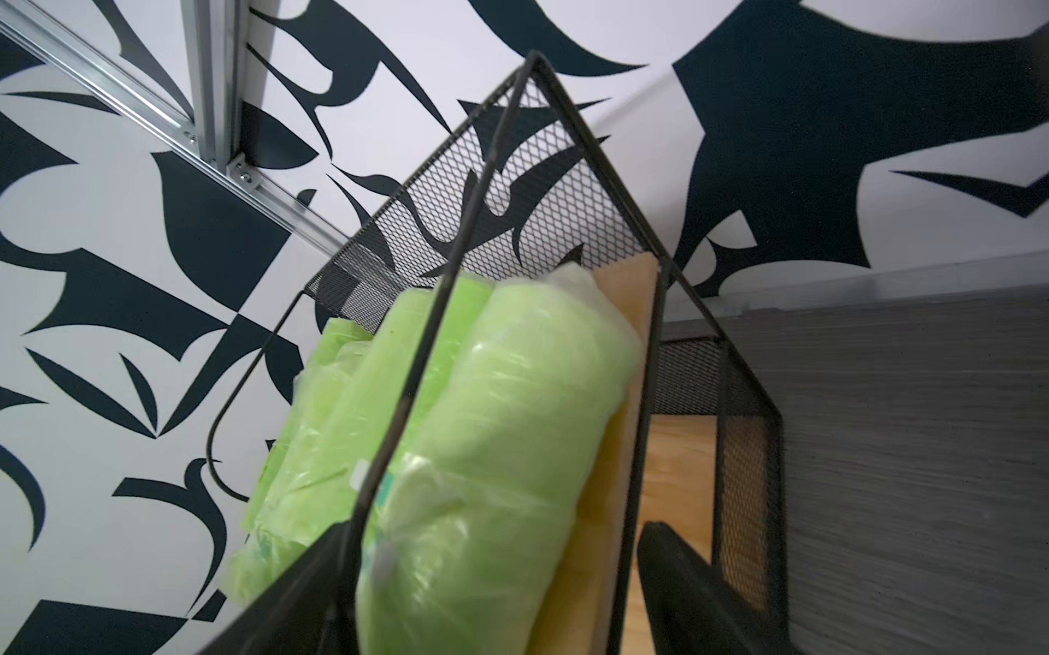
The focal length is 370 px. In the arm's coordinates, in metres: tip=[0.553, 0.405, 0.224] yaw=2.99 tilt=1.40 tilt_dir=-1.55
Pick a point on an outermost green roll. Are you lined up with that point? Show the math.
Outermost green roll: pixel (482, 424)
Where the gripper would land if it went straight down: (507, 539)
Error right in the picture ≈ 0.010 m (as if seen from straight overhead; perspective puts the point's pixel left of the landing spot)
Error up in the picture ≈ 0.018 m
Picture right, in the arm's axes = (cos(yaw), sin(yaw)) = (cos(2.99), sin(2.99)) = (-0.989, 0.151)
Picture up, in the arm's axes = (-sin(yaw), cos(yaw)) = (-0.151, -0.989)
Move = error right · picture right + error up · picture up = 0.010 · (-0.989, 0.151) + 0.018 · (-0.151, -0.989) = (-0.013, -0.016) m
Target = tip + move = (0.553, 0.405) + (-0.013, -0.016) = (0.540, 0.389) m
Length of the move = √((-0.013)² + (-0.016)²) = 0.021 m
Lined up (within 0.02 m)? 0.021 ≥ 0.02, so no
